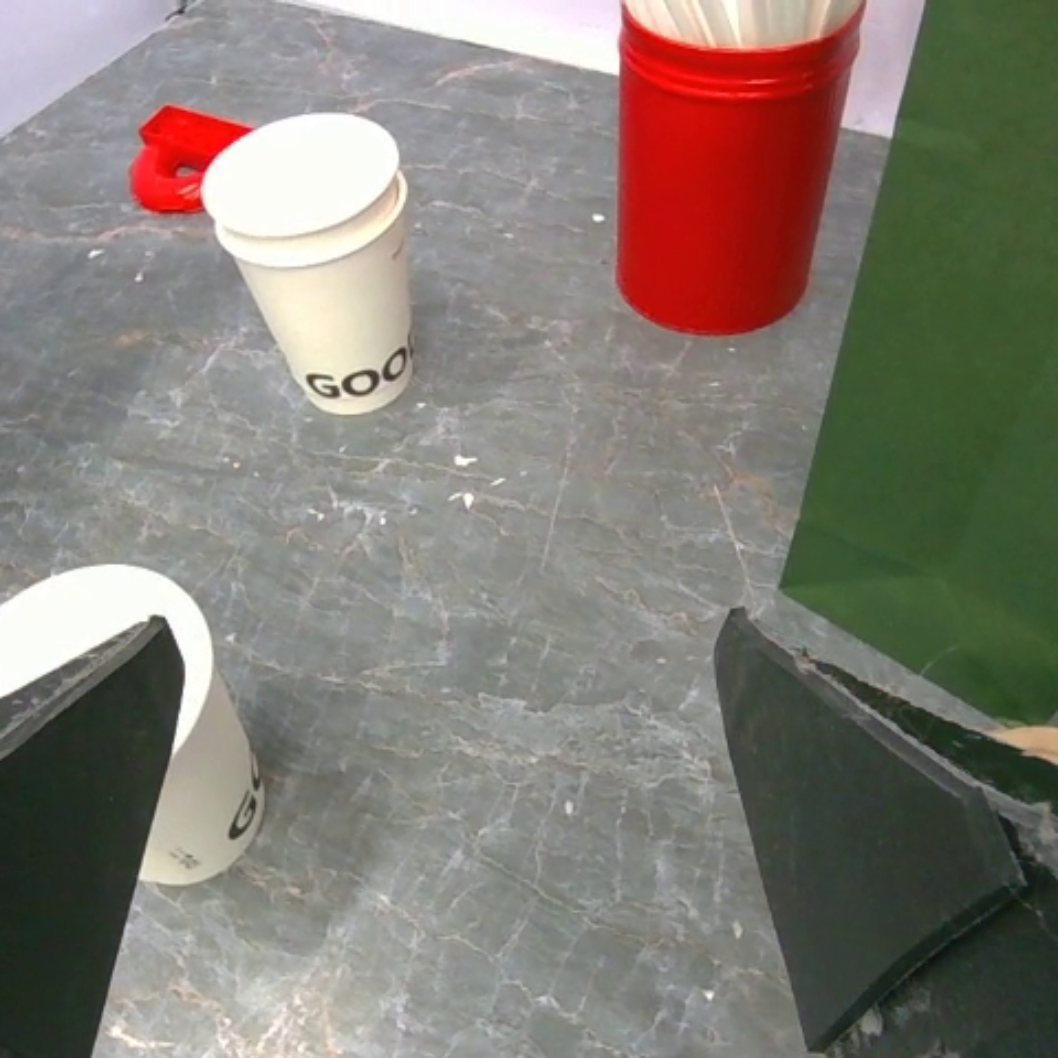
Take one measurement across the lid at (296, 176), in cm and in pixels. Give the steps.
Physical size ≈ 8.8 cm
Edges: (205, 207), (395, 144)
Size in the image = √((395 - 205)² + (207 - 144)²) = 200 px
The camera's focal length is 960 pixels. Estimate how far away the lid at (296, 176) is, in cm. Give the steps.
Depth = focal length × physical size / size in the image = 960 × 8.8 / 200 = 42.2 cm
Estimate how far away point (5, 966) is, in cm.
9.2
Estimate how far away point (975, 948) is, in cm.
7.6
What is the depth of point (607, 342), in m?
0.516
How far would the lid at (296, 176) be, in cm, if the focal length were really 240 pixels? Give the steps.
Depth = focal length × physical size / size in the image = 240 × 8.8 / 200 = 10.6 cm
